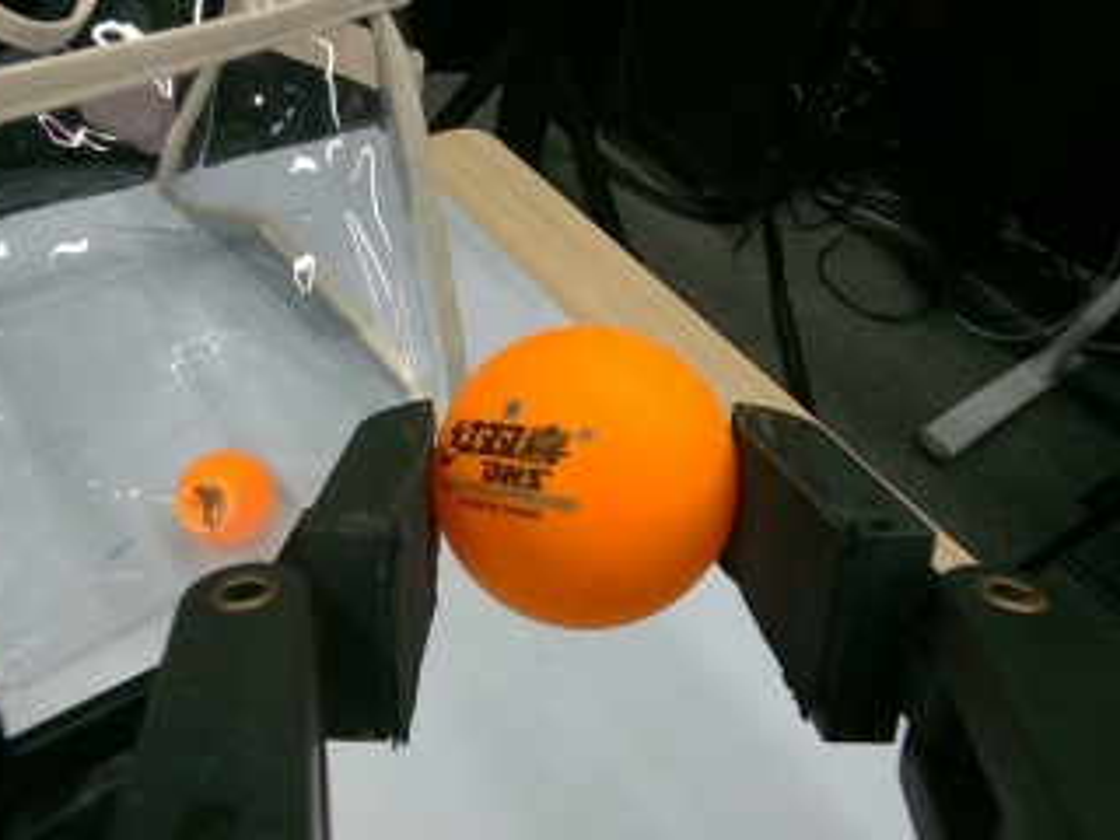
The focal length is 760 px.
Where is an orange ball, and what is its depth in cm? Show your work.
Pixel: (586, 463)
Endpoints: (478, 371), (691, 584)
Span in the image = sqrt((691 - 478)^2 + (584 - 371)^2) = 301 px
Physical span ≈ 3.6 cm
Distance = focal length * physical span / span in the image = 760 * 3.6 / 301 = 9.1 cm
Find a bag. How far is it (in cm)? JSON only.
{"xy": [117, 285], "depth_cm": 41.3}
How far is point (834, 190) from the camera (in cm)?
176.7
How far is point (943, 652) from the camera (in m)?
0.07
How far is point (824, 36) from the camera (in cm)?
152.7
